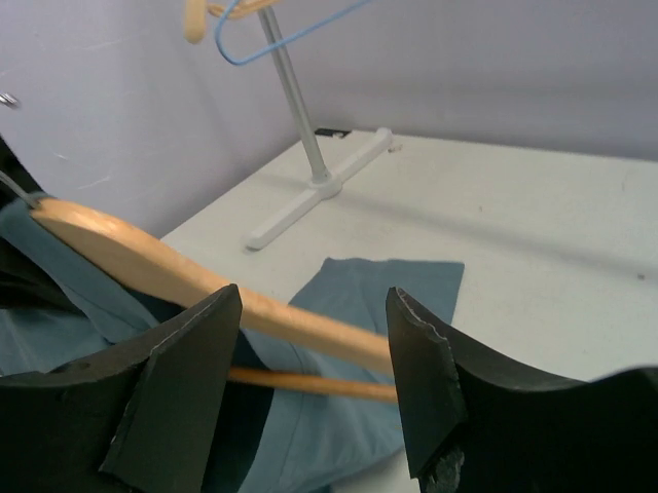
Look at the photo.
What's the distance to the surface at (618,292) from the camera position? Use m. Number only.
0.398

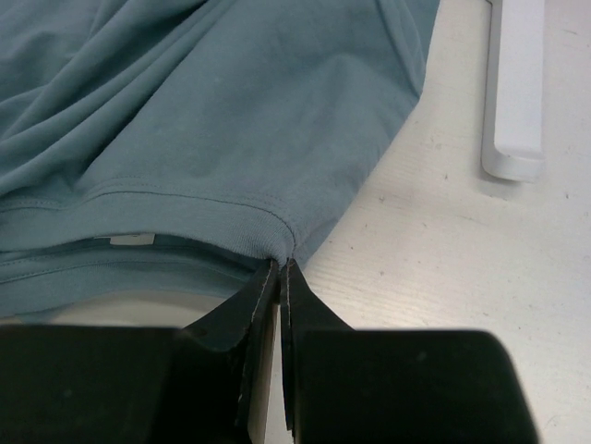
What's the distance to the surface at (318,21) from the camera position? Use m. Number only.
0.209

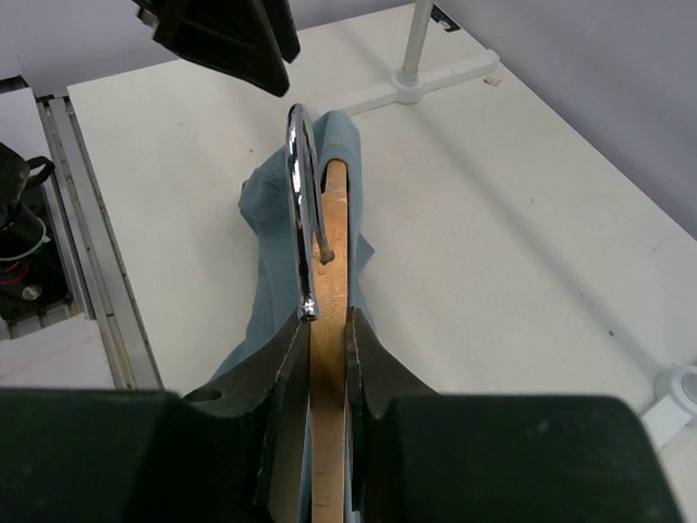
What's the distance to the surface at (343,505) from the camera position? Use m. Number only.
0.124

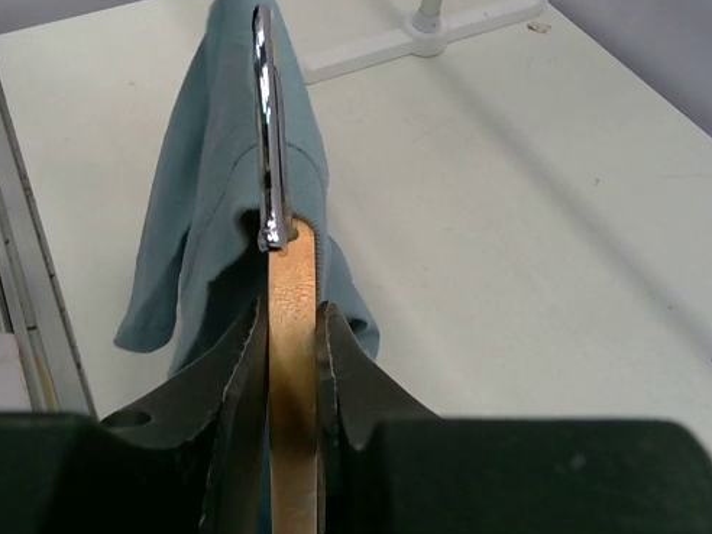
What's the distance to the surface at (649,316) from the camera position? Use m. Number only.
0.524

